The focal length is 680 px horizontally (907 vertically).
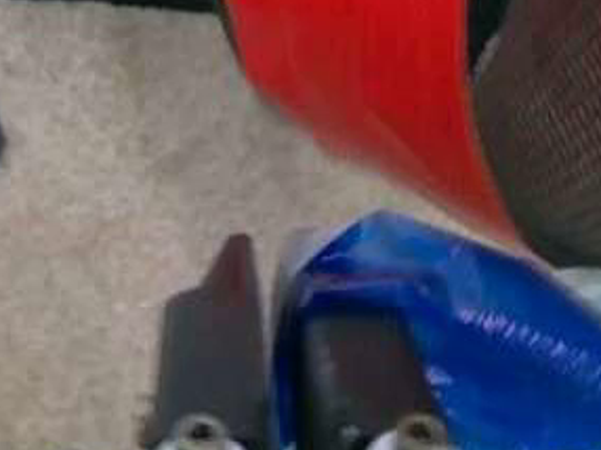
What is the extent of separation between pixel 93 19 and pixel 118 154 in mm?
86

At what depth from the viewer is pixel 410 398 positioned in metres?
0.101

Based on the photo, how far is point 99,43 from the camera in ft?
1.500

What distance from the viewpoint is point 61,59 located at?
0.439m

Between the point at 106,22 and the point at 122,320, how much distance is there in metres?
0.175

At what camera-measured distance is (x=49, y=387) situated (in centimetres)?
34.3

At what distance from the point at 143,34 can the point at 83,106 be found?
0.229 ft

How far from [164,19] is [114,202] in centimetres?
13.0

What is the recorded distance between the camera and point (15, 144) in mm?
397

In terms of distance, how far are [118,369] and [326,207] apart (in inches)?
7.03

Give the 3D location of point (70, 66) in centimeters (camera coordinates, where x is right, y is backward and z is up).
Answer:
(-15.2, -43.9, 7.9)

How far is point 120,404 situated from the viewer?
356 millimetres

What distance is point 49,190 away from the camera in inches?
15.52

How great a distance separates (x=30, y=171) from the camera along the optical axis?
0.394 m

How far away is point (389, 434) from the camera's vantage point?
0.307ft

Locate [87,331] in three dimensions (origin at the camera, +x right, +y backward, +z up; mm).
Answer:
(-118, -366, -44)

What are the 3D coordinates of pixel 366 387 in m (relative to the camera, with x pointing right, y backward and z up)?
(0.010, -0.102, -0.018)
